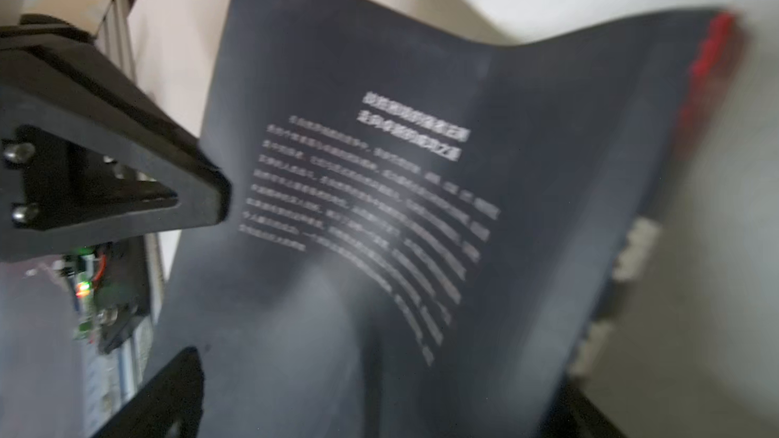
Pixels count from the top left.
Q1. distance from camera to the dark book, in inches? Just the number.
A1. 4.2

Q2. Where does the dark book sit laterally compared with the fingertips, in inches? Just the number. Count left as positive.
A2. -1.1

